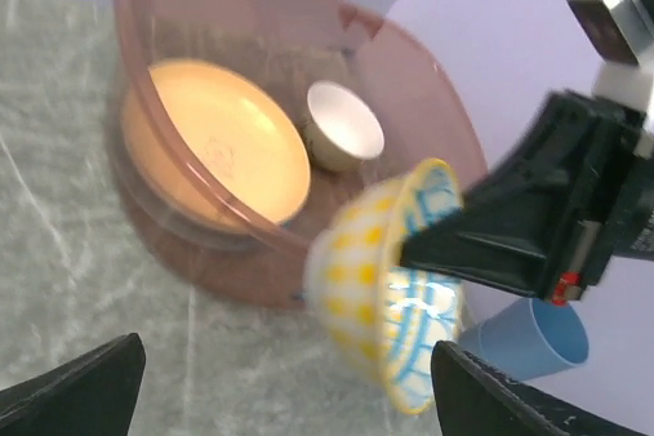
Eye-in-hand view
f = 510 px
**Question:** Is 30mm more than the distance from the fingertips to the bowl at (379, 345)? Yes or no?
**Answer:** no

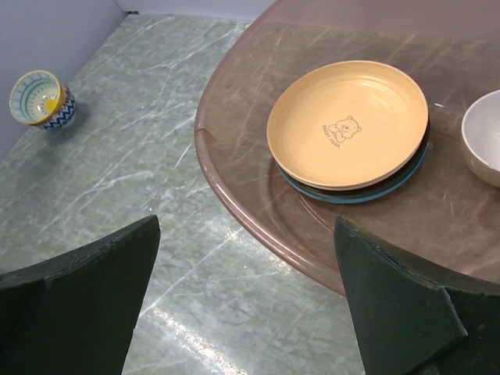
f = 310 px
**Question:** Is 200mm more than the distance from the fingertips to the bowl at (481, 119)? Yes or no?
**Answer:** no

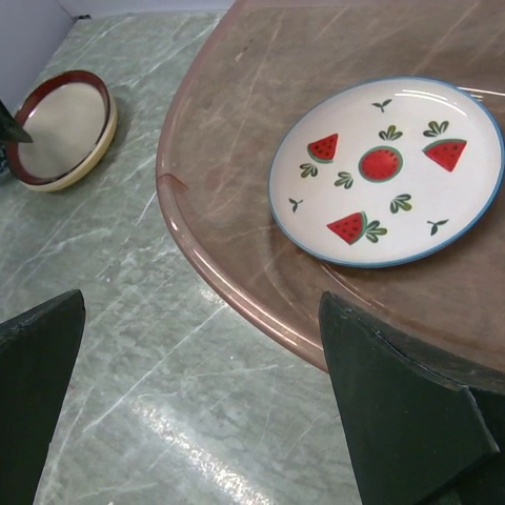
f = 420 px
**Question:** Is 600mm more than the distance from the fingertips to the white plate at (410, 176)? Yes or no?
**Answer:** yes

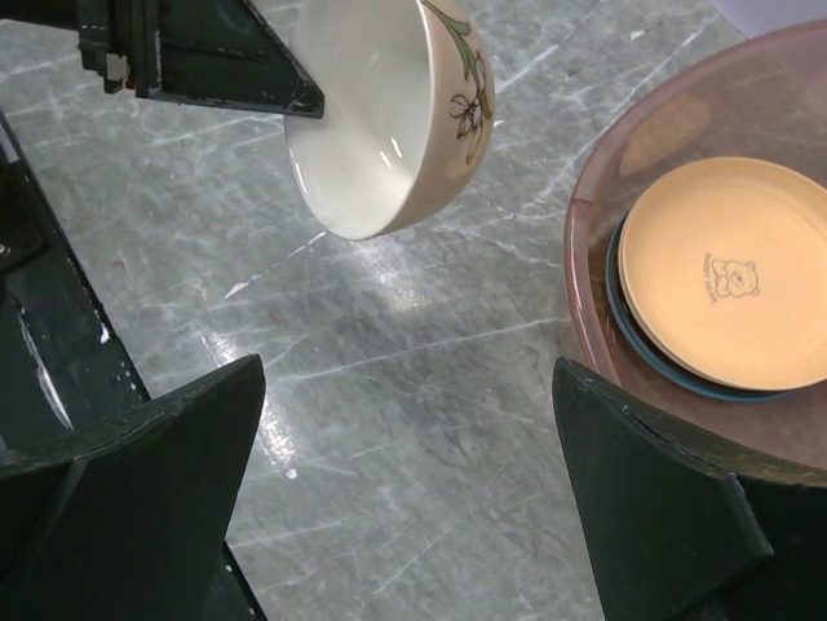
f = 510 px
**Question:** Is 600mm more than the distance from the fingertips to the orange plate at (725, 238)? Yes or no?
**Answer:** yes

